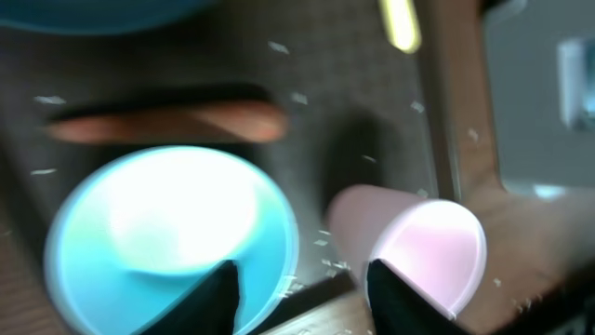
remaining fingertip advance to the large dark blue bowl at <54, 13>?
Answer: Something like 9 cm.
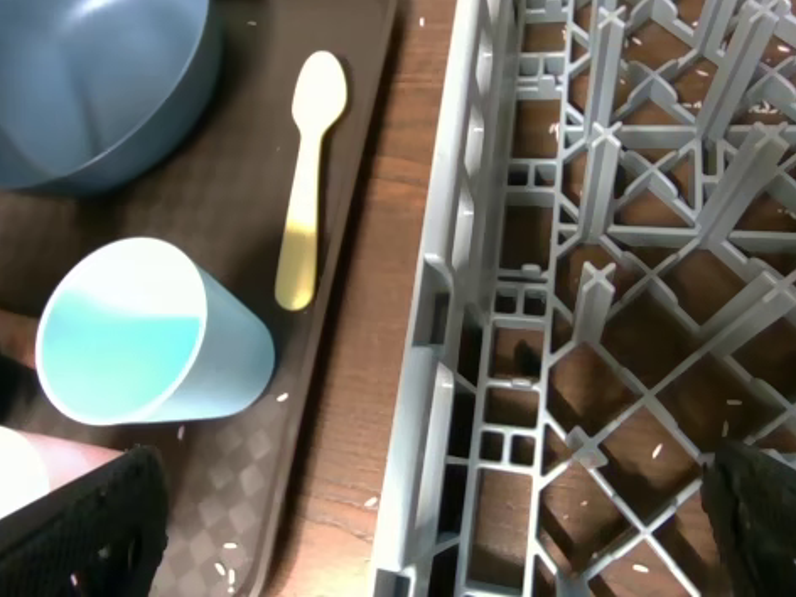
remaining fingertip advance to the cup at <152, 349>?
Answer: Something like 15 cm.
